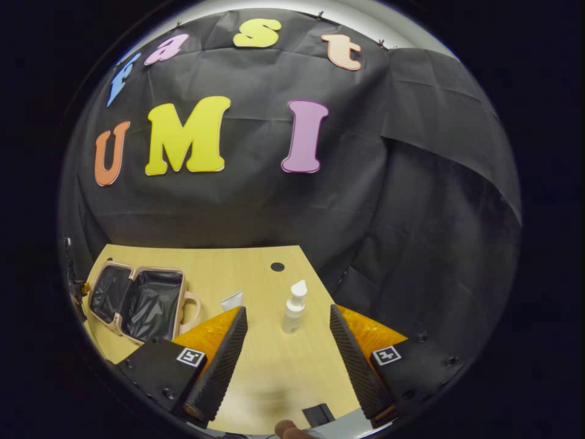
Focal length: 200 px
Please report the distance between the lens and the point at (192, 335). Approximately 3.4 inches.
Please report the distance between the lens and the point at (292, 388). Approximately 12.0 inches.
Please report the distance between the lens and the point at (370, 269). Approximately 38.9 inches.
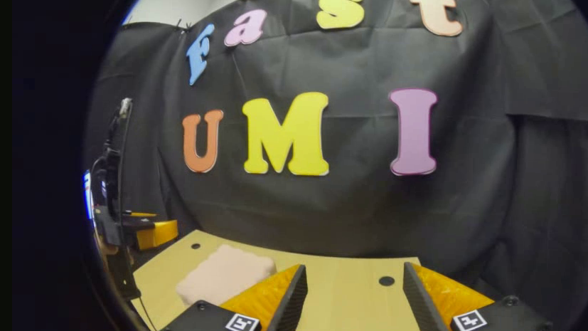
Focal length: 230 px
Please report the distance between the lens and the point at (471, 188). Approximately 25.5 inches.
Please report the distance between the lens and the point at (460, 221). Approximately 26.0 inches.
Please report the distance between the lens and the point at (515, 249). Approximately 21.5 inches.
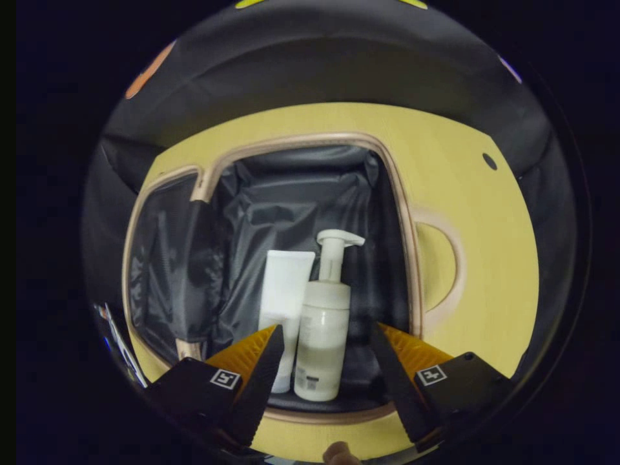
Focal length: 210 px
Please report the distance between the lens and the point at (481, 253). Approximately 9.7 inches.
Please report the distance between the lens and the point at (435, 383). Approximately 2.1 inches.
Please report the distance between the lens and the point at (173, 192). Approximately 11.0 inches.
